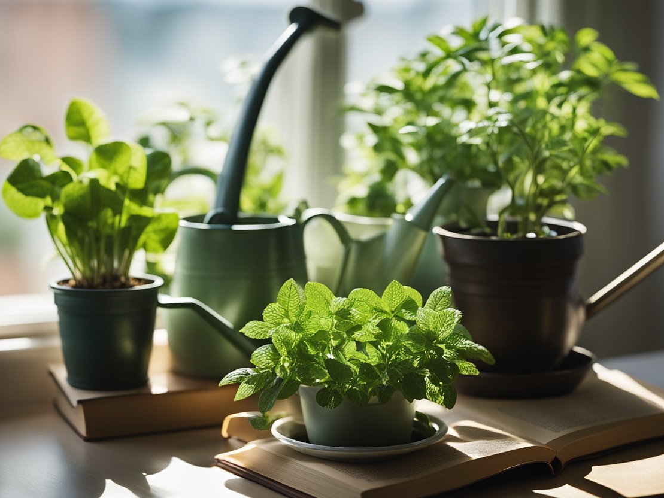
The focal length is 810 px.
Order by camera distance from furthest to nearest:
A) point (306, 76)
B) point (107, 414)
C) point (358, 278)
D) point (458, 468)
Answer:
point (306, 76) > point (358, 278) > point (107, 414) > point (458, 468)

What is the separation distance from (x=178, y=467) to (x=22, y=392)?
331mm

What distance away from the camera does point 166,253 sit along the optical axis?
113cm

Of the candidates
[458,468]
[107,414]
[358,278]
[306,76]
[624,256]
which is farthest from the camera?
[624,256]

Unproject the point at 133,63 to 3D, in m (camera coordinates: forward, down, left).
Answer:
(1.20, -0.28, 0.30)

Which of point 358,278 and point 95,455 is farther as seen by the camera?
point 358,278

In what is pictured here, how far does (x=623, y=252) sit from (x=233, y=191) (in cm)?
89

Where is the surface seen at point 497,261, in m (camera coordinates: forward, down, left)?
(0.92, 0.01, -0.19)

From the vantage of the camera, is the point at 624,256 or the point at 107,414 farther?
the point at 624,256

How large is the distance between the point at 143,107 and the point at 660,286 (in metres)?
1.07

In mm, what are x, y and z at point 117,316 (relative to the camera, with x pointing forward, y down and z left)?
(882, 74, 235)

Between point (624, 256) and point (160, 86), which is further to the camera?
point (624, 256)

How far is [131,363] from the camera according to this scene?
909 millimetres

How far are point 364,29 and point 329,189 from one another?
0.90ft

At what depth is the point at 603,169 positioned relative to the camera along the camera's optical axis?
3.28 ft

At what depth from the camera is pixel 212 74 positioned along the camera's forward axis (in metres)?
1.25

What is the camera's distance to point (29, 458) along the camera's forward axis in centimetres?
83

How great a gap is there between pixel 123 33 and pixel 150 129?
14cm

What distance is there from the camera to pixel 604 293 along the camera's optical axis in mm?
1027

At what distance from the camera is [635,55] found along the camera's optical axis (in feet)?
5.07

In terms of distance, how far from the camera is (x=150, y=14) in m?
1.20

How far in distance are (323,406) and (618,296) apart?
493mm

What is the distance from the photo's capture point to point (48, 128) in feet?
3.80
